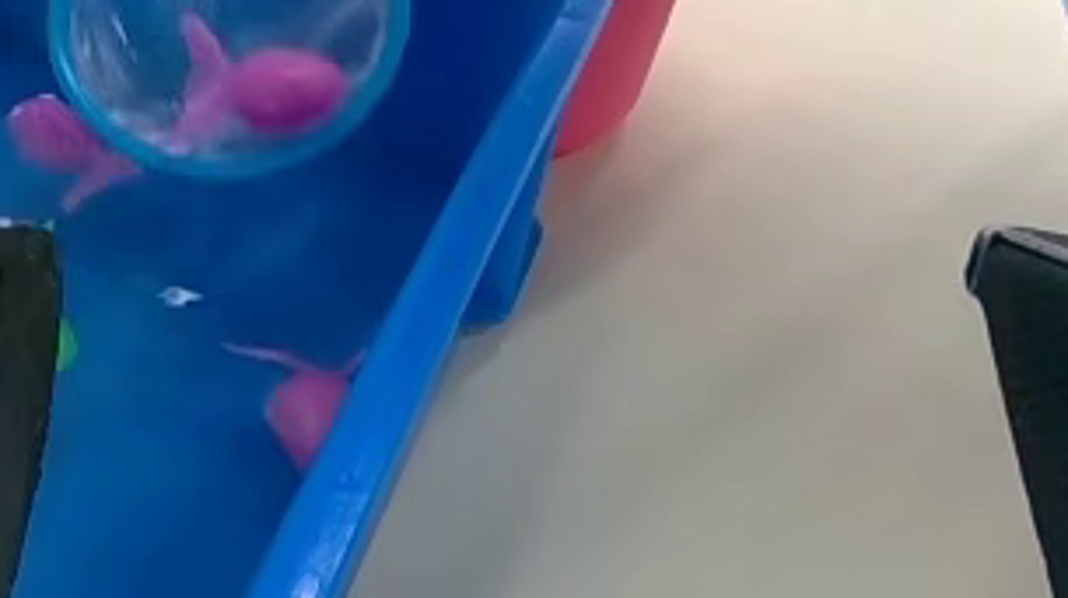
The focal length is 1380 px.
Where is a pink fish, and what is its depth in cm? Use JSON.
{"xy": [43, 131], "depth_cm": 29.8}
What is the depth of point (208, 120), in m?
0.25
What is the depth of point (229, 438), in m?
0.26
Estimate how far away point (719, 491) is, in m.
0.28
